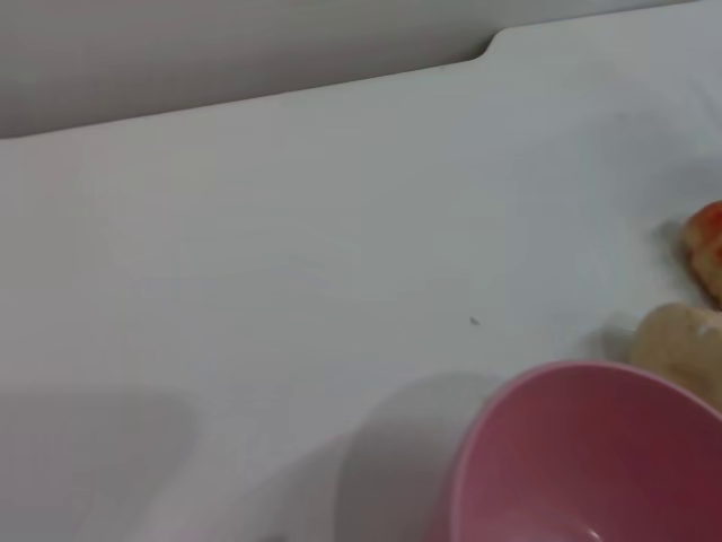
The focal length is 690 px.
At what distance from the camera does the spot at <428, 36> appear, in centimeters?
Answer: 44.5 cm
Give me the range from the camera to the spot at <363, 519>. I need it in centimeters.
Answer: 27.0 cm
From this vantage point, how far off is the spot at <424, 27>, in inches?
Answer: 17.1 in
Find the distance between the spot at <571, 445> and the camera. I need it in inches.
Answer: 10.4 in
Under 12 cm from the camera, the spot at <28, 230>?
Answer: Nope
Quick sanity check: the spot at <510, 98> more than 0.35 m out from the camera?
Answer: Yep
